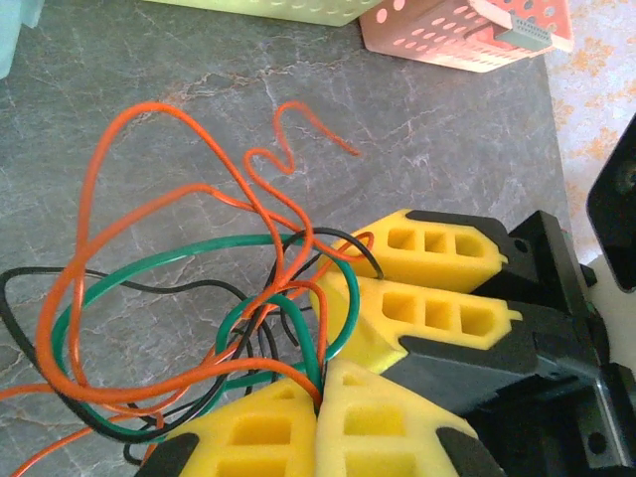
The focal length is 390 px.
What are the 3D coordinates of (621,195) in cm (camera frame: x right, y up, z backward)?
(9.7, 1.4, -12.1)

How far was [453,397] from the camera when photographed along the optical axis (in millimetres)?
124

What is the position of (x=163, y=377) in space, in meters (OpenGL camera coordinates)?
(-0.067, -0.062, -0.174)

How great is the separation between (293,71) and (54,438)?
0.727 ft

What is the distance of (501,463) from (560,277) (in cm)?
6.6

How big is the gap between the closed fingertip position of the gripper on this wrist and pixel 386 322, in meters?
0.034

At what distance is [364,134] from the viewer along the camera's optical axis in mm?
279

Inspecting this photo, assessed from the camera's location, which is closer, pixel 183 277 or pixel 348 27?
pixel 183 277

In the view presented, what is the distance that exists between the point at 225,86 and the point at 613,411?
0.692ft

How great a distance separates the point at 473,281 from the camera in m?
0.138

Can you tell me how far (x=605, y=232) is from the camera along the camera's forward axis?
128mm

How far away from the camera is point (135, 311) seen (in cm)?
17.0

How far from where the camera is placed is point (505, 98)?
447 millimetres

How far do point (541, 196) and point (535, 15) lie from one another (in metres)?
0.214

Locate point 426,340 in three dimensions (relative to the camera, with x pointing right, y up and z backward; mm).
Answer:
(33, -29, -114)

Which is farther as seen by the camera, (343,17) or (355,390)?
(343,17)

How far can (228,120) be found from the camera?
0.209 m

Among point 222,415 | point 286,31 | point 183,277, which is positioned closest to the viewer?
point 222,415

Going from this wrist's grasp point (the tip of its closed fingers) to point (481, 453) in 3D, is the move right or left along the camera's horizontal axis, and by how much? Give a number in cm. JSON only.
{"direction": "right", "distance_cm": 2.3}

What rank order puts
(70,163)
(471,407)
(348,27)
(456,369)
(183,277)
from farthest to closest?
(348,27), (183,277), (70,163), (471,407), (456,369)

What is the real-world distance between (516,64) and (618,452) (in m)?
0.498

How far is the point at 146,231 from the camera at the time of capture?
176mm

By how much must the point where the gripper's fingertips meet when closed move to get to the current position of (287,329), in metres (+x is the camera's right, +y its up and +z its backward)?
(-0.015, -0.015, -0.123)

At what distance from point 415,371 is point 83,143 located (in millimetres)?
157

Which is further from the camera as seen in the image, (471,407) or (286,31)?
(286,31)

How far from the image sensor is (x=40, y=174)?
0.152 metres

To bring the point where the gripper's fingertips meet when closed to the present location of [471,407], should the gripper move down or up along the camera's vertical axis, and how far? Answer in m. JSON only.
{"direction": "down", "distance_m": 0.025}
